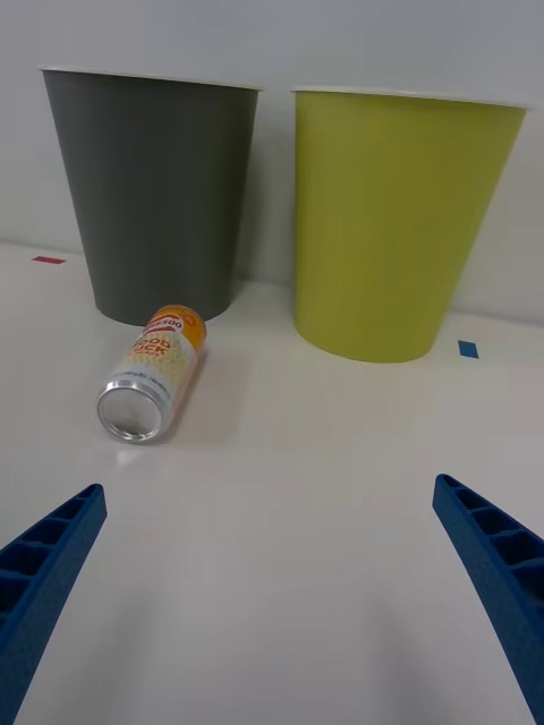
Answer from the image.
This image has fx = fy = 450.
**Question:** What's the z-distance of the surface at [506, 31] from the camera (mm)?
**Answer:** around 416 mm

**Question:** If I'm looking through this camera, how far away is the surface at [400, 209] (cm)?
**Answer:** around 35.4 cm

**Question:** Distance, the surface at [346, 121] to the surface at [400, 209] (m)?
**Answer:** around 0.078 m

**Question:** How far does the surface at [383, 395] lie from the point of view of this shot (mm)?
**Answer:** around 394 mm

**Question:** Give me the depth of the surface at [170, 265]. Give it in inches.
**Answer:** around 17.2 in

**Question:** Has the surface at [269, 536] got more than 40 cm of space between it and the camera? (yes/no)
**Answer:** no

